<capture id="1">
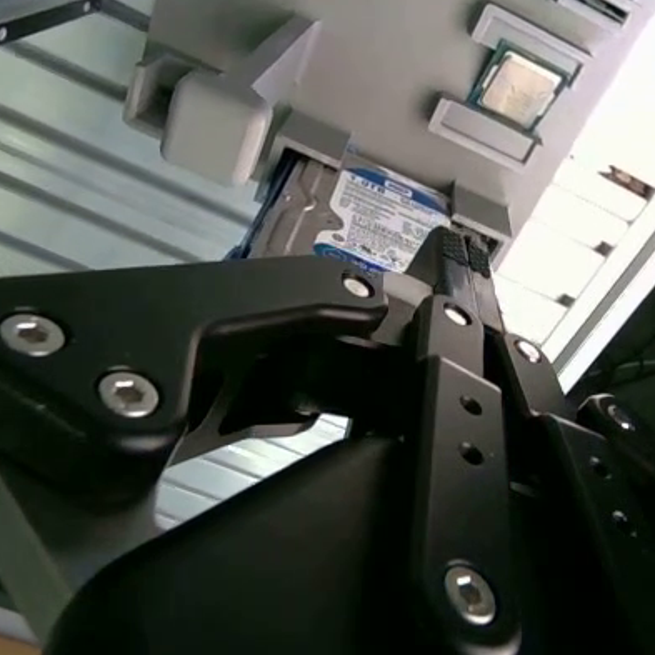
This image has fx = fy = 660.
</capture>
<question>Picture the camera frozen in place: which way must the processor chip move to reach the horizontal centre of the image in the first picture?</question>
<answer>left</answer>
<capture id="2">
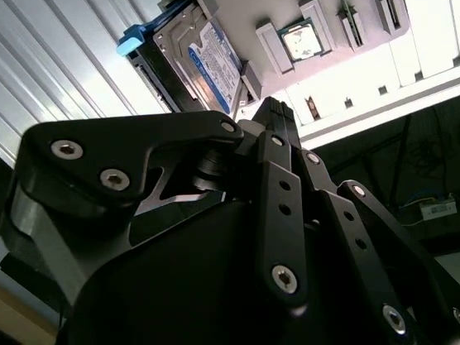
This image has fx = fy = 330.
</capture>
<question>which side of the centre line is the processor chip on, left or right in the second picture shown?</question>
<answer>right</answer>
